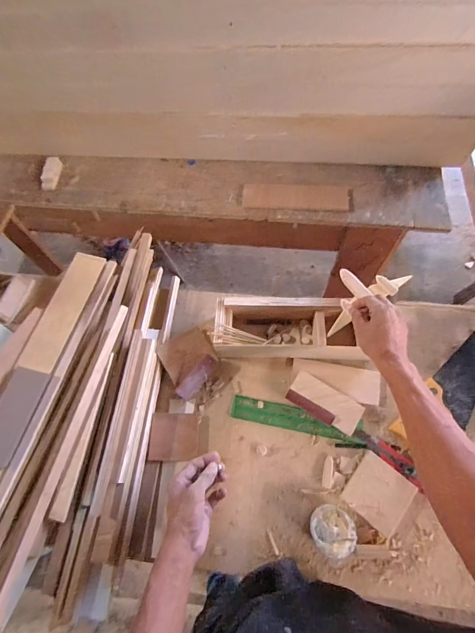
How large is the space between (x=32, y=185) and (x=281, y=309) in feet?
2.46

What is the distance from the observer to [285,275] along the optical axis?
1595 millimetres

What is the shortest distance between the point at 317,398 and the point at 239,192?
570mm

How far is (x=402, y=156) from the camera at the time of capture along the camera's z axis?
0.88 meters

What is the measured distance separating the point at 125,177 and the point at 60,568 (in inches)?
34.47

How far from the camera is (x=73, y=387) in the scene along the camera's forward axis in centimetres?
60.6

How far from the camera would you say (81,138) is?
2.909ft

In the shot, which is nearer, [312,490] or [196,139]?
[312,490]

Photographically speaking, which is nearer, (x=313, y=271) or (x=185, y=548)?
(x=185, y=548)

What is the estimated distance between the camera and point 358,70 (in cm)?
77.1

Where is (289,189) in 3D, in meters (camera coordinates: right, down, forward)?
(0.138, -0.340, 0.854)

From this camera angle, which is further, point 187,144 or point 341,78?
point 187,144

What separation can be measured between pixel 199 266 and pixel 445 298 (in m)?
1.18

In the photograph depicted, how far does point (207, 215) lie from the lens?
0.83m

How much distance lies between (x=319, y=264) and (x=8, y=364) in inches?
52.83

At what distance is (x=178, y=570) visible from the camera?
15.64 inches

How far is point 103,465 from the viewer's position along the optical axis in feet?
1.77

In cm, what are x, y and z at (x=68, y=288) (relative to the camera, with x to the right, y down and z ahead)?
(-36.4, -6.2, 69.1)

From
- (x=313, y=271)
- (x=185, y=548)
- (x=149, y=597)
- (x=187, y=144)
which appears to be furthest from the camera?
(x=313, y=271)

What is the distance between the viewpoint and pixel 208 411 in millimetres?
616

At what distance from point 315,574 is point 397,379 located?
34.6 cm

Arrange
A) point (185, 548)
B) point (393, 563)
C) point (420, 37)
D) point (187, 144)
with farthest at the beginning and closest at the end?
point (187, 144) → point (420, 37) → point (393, 563) → point (185, 548)

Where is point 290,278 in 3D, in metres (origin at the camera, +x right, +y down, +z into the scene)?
(0.265, -0.191, 1.597)
